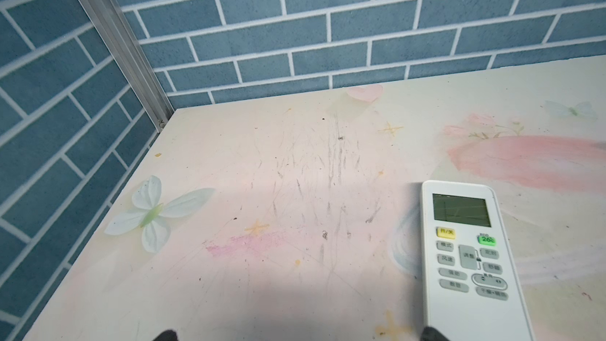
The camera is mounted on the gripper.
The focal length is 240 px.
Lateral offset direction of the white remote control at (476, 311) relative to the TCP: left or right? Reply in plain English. The white remote control at (476, 311) lies to the gripper's right.
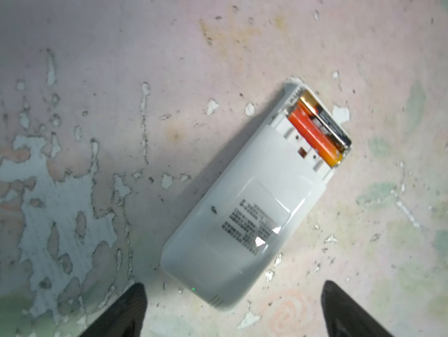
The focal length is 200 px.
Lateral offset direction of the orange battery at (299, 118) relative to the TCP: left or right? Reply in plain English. The orange battery at (299, 118) lies to the gripper's right.
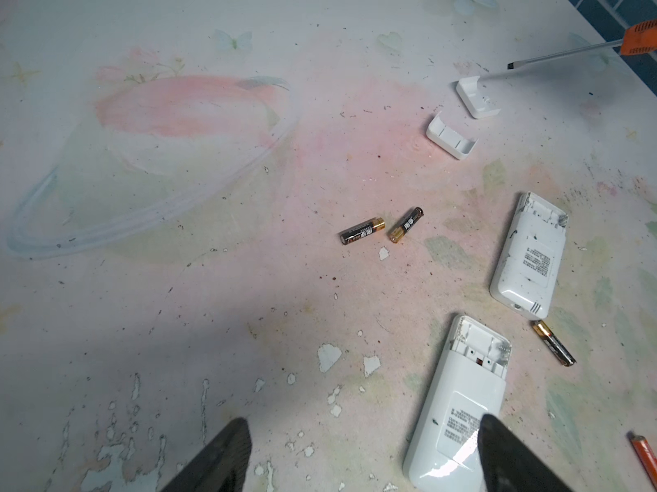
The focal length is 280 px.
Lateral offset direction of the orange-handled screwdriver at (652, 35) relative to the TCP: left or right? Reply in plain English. The orange-handled screwdriver at (652, 35) lies to the gripper's right.
